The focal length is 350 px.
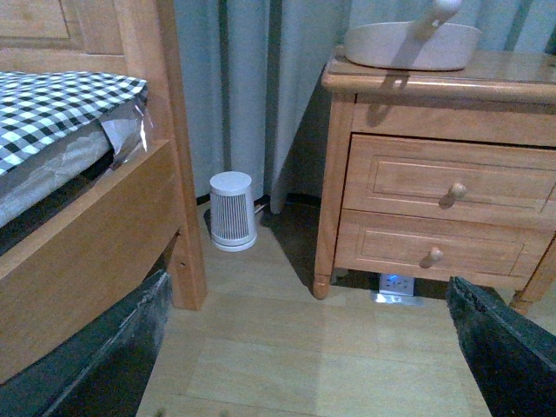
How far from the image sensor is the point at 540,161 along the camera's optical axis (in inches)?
20.86

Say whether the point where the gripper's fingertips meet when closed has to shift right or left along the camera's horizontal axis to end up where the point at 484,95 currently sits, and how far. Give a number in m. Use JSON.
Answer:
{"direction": "right", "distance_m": 0.281}

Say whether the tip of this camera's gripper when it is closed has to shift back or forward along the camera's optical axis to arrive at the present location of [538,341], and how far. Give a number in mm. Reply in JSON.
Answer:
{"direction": "back", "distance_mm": 31}

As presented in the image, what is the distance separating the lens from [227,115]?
89.9cm

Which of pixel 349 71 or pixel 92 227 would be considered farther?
pixel 349 71

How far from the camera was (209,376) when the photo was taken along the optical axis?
63.2 centimetres

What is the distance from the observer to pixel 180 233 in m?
0.62

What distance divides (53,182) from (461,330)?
14.75 inches

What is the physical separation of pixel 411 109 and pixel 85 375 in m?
0.54

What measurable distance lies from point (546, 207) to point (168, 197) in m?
0.62

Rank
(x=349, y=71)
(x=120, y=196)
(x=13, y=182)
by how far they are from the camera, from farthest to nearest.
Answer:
(x=349, y=71)
(x=120, y=196)
(x=13, y=182)

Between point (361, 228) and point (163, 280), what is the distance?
0.59m

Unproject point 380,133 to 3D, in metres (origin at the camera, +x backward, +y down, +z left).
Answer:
(-0.545, -0.126, -0.162)

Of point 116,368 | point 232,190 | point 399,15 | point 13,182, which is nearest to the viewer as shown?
point 116,368

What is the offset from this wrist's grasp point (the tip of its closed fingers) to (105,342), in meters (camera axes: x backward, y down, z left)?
(0.031, 0.005, 0.044)

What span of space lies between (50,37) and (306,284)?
653 mm

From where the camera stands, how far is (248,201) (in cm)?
90.5

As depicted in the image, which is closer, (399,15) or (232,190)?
(399,15)

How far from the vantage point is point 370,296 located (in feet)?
2.55

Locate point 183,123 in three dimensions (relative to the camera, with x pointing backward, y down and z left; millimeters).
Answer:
(-555, -144, 150)

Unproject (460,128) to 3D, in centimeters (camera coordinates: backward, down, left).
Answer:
(-52.0, -12.9, -27.7)

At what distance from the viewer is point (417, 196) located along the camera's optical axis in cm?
59.6

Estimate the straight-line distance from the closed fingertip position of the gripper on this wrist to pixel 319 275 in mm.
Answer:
656

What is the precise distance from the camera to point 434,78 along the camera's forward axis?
0.49m

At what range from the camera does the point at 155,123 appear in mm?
507

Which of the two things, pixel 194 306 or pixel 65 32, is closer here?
pixel 65 32

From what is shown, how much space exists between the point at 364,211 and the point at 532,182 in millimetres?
267
